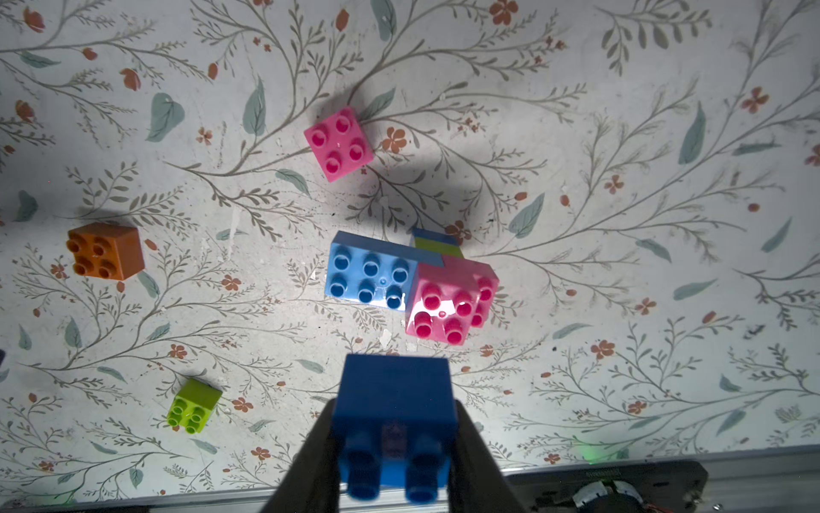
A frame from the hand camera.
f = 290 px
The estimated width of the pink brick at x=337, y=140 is 3.2cm.
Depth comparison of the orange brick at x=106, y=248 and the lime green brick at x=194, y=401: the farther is the lime green brick.
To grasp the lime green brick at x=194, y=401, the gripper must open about 3.2cm.
